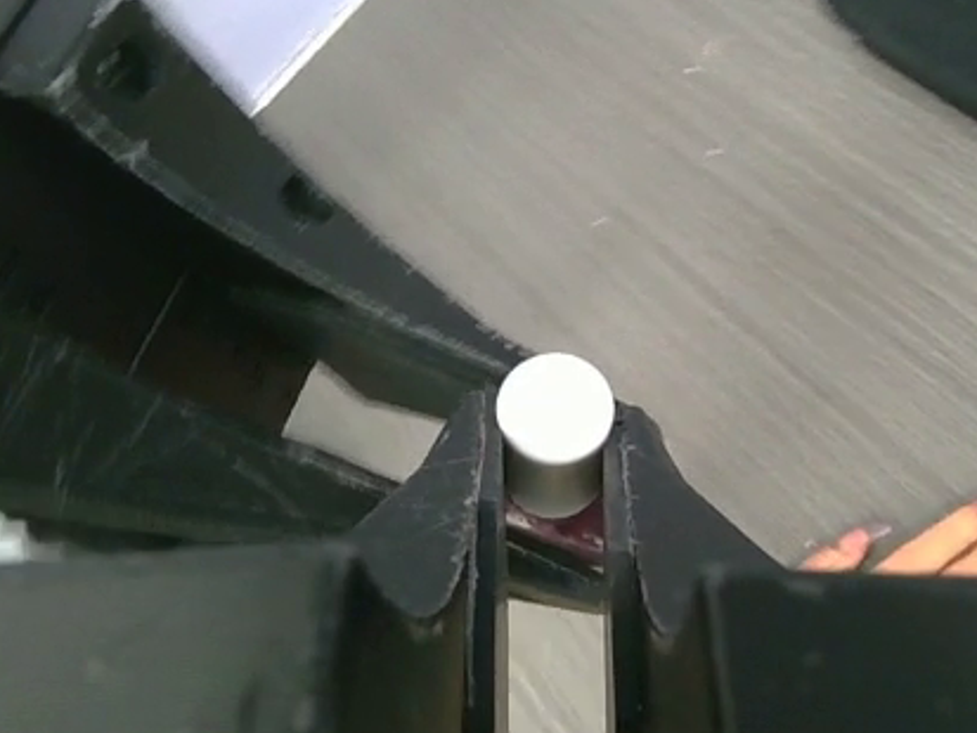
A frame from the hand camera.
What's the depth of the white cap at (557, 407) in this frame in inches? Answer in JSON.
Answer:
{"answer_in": 4.8}
